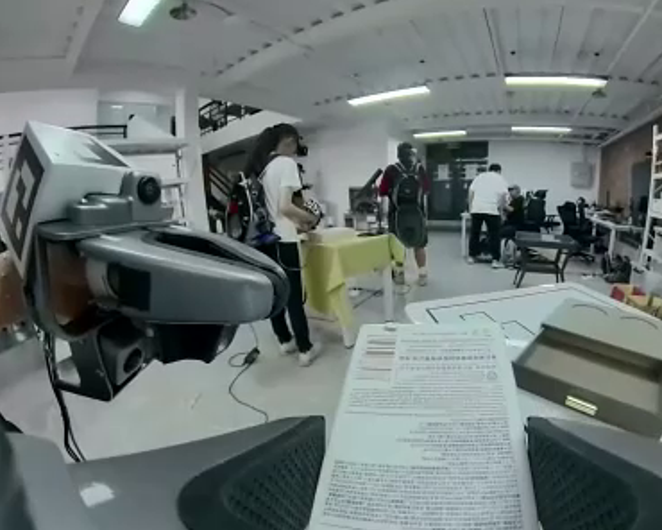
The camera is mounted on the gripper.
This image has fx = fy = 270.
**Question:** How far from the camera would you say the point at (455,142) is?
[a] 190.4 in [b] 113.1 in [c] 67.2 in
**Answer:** [a]

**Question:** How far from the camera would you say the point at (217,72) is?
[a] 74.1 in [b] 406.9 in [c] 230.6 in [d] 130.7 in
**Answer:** [d]

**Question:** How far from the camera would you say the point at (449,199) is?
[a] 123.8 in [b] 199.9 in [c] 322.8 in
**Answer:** [b]

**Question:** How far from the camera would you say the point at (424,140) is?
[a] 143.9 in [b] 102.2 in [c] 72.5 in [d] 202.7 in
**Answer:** [d]

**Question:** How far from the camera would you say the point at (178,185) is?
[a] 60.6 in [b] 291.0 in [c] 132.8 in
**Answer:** [c]

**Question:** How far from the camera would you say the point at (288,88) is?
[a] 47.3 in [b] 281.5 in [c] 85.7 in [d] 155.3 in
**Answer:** [d]

